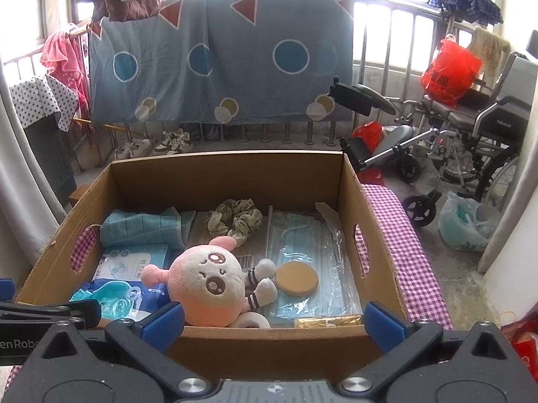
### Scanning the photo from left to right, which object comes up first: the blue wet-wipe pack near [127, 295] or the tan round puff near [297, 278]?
the blue wet-wipe pack

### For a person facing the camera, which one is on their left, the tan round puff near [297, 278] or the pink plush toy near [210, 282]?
the tan round puff

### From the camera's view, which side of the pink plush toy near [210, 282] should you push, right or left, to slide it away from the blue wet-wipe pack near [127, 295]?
left

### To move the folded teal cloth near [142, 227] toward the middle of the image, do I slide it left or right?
right

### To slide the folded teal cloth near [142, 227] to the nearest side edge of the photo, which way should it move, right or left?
left

